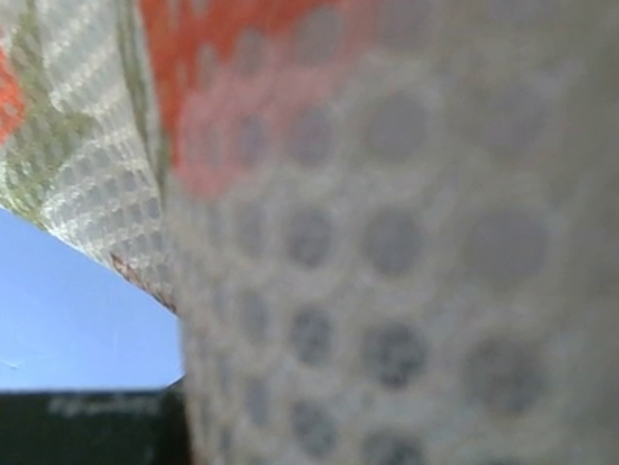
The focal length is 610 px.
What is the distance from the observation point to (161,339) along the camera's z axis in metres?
0.714

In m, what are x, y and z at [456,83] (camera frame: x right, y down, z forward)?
(0.010, -0.010, 0.041)

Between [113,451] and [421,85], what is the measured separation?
30mm

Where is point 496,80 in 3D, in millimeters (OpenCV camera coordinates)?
(13, -10, 40)

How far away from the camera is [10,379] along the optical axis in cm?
65.3

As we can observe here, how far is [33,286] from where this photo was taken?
2.153 ft

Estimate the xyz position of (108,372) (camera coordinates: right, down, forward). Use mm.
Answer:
(-221, 153, 691)

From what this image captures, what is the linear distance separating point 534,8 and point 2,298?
0.695 metres

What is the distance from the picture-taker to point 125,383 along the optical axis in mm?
701

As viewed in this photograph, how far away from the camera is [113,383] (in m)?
0.696

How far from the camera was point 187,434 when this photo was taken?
0.041m

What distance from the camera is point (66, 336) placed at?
2.206 ft

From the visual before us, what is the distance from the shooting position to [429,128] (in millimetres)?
43

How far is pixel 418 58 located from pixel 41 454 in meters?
0.034

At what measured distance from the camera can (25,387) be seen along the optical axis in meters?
0.661
